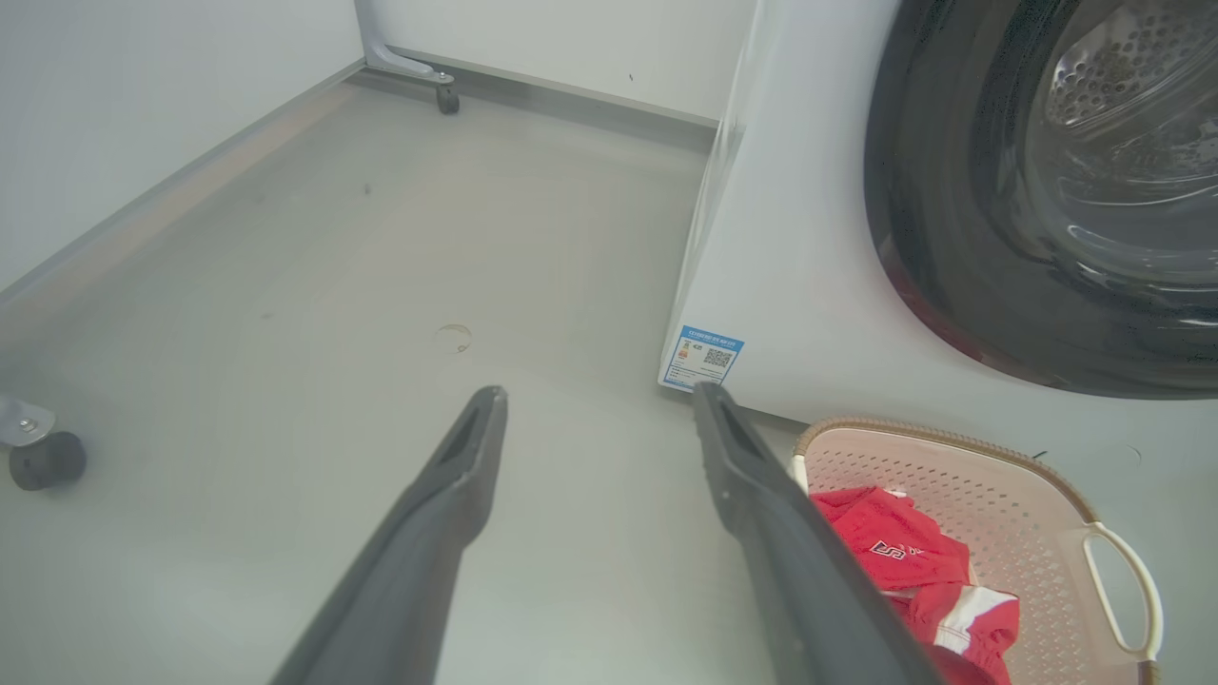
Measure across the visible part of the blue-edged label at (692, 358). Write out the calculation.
True size ≈ 6.7 cm
Opposite edges: (673, 352), (728, 370)
Size in pixels = √((728 − 673)² + (370 − 352)²) = 58 px
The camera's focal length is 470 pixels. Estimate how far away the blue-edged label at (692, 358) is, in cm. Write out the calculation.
Depth = focal length × true size / size in pixels = 470 × 6.7 / 58 = 54.3 cm
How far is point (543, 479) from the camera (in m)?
0.527
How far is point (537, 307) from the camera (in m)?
0.689
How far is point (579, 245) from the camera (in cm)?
78.5
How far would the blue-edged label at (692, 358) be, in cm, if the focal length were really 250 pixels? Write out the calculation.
Depth = focal length × true size / size in pixels = 250 × 6.7 / 58 = 28.9 cm
